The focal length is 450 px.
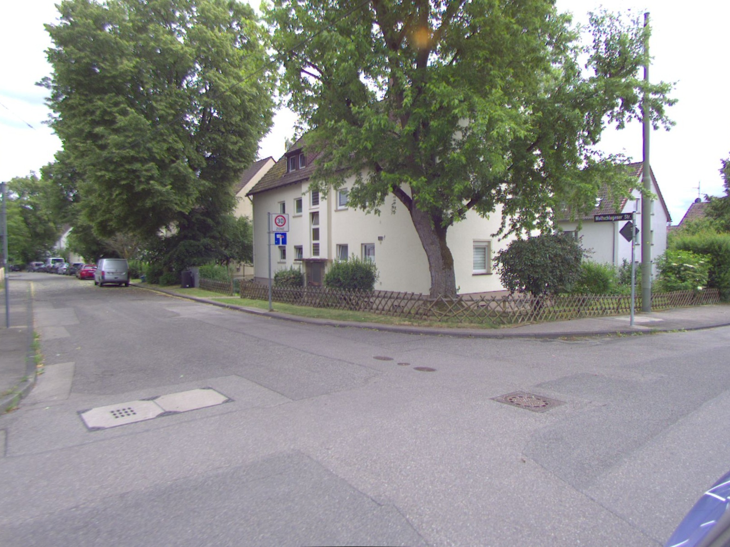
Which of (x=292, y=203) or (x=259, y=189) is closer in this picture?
(x=292, y=203)

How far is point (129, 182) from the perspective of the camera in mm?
23739

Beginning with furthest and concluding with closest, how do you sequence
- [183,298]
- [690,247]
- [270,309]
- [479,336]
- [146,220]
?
1. [146,220]
2. [690,247]
3. [183,298]
4. [270,309]
5. [479,336]

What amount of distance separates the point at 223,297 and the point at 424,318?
35.6 feet

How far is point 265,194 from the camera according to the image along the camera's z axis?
30.8 m

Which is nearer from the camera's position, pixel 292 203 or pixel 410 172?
pixel 410 172

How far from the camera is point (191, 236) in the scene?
28.6 m

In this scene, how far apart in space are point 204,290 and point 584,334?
18270 millimetres

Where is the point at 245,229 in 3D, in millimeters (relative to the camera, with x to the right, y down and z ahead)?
(-9326, -3334, 35154)

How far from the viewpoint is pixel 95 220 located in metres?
29.6

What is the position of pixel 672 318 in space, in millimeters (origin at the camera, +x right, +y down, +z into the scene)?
(8988, 1266, 13436)

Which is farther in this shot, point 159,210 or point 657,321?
point 159,210

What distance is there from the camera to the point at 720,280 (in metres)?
21.5

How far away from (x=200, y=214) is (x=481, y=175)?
20.5 meters

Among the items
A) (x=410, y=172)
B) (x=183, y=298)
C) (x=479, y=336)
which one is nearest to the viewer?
(x=479, y=336)

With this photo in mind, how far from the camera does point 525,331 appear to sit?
1089cm

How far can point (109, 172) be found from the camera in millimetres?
22384

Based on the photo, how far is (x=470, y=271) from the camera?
19349 mm

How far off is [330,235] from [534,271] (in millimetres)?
13410

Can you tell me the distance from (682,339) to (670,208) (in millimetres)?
41468

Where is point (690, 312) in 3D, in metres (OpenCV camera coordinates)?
(10.95, 1.24, 15.48)

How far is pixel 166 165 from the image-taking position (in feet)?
80.5

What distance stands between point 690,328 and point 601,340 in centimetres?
402
